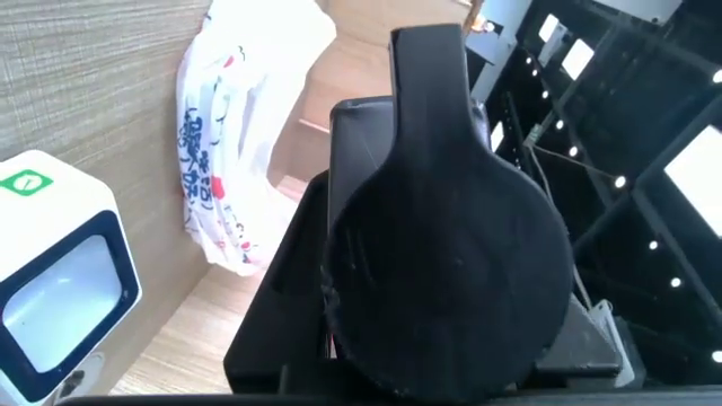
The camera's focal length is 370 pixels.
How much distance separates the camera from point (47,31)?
About 210 mm.
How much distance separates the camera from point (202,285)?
About 558 mm.
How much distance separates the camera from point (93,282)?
About 234 mm.
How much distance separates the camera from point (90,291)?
About 234 mm.
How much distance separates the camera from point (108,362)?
About 409 mm.
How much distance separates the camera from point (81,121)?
About 257 mm.
